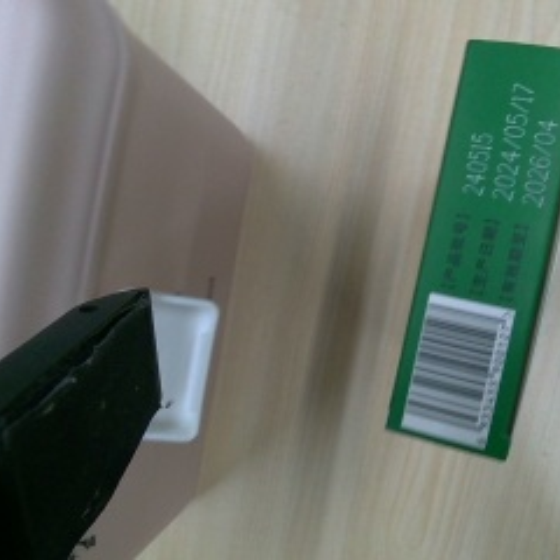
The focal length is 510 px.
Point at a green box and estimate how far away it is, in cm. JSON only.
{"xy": [486, 246], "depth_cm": 11.2}
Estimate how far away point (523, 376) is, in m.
0.111
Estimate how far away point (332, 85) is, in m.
0.261
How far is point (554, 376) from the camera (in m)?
0.247
